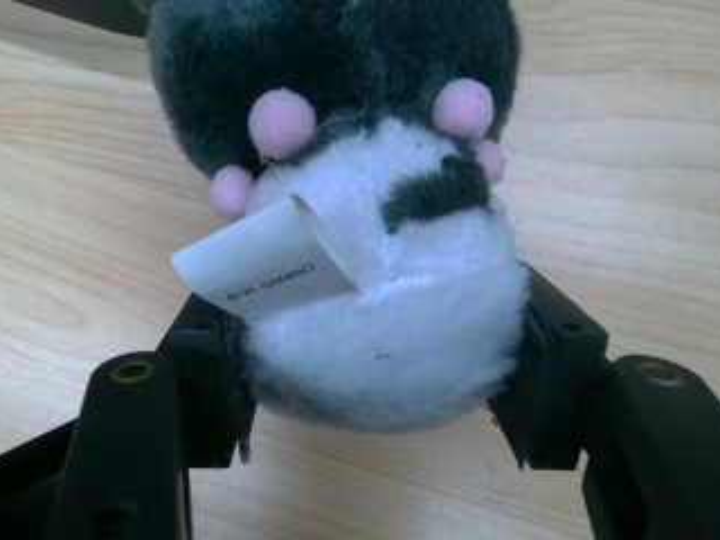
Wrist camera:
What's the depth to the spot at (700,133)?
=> 16.8 cm
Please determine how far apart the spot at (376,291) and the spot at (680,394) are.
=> 4.2 cm
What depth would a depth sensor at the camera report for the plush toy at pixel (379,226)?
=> 6.4 cm
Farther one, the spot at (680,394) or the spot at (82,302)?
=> The spot at (82,302)
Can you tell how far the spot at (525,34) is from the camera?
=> 16.7 cm
